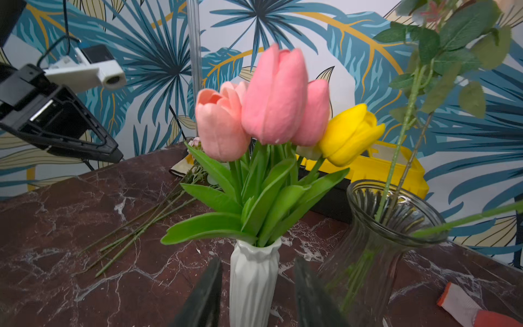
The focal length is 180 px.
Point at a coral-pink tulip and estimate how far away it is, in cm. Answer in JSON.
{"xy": [224, 138], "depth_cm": 10.7}
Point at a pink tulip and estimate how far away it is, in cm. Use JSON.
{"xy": [274, 100], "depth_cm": 8.6}
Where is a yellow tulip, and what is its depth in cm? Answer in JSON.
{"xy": [353, 132], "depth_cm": 12.9}
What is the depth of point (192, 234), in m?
0.121
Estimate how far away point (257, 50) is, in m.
0.652
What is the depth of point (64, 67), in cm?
22.7
